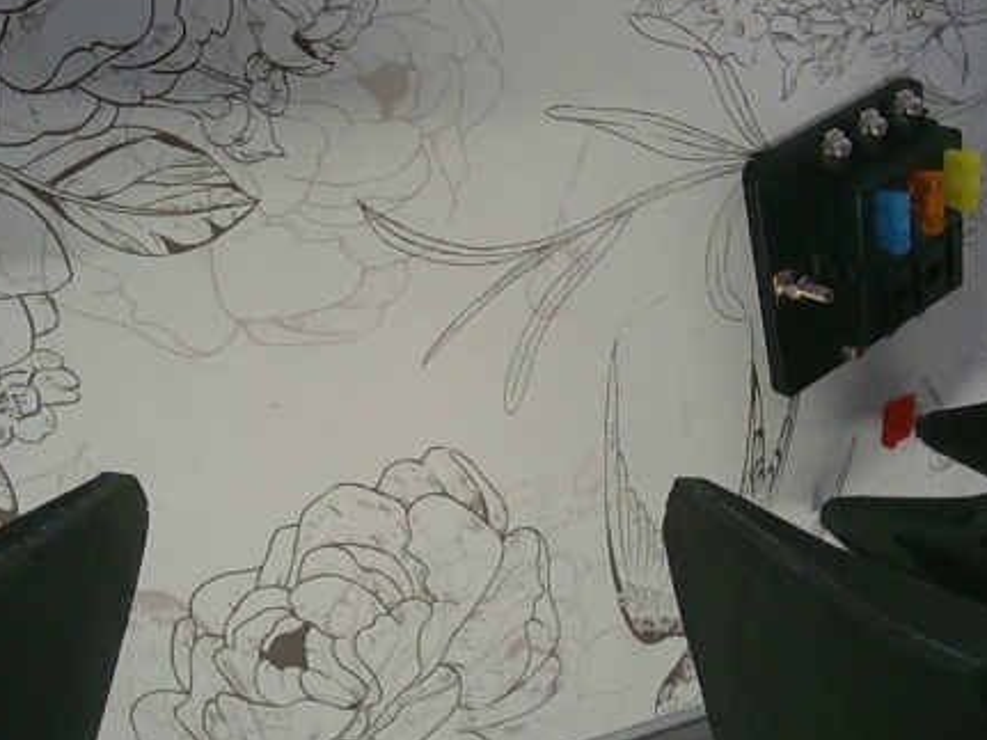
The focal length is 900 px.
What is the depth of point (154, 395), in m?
0.212
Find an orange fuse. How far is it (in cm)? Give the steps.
Location: (928, 182)
Edges: (927, 170), (927, 234)
Span in pixels = 234 - 170 = 64 px
Actual span ≈ 1.9 cm
Distance from the camera = focal length * actual span / span in pixels = 900 * 1.9 / 64 = 26.7 cm
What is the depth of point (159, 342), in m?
0.207
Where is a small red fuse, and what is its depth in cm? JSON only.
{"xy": [898, 422], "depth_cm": 34.3}
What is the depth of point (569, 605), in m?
0.300
